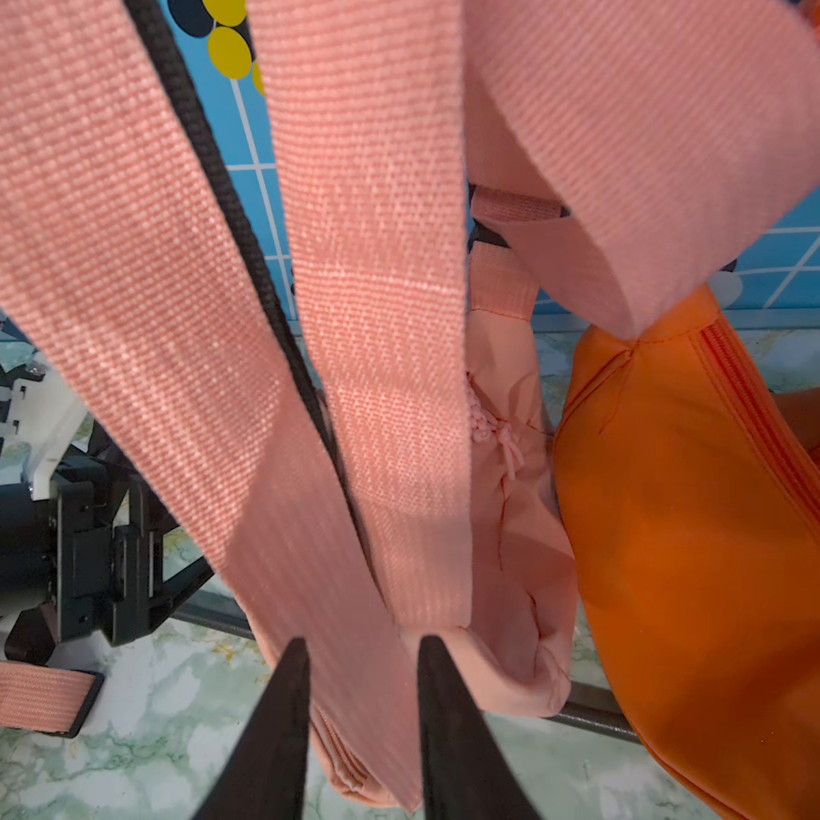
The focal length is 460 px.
### How far should the end effector advance along its axis to be level with the orange fabric bag seen at (698, 531)?
Approximately 13.0 cm

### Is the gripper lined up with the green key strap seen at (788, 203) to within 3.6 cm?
I can't answer that: there isn't a green key strap in the photo.

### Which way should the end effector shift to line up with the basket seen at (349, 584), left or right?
I can't see the basket here.

